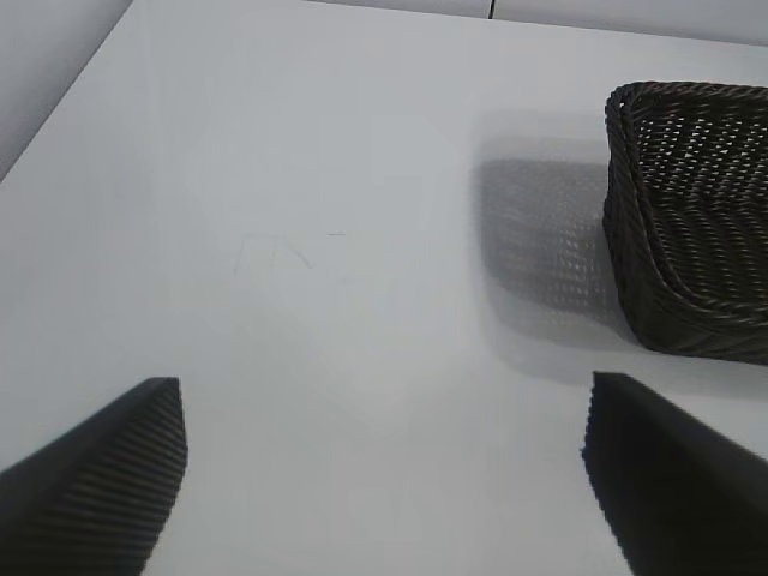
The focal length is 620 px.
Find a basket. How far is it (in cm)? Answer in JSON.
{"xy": [687, 203], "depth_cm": 49.6}
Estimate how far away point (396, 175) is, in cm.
50.8
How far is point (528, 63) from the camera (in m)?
0.623
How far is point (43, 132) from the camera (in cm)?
50.8
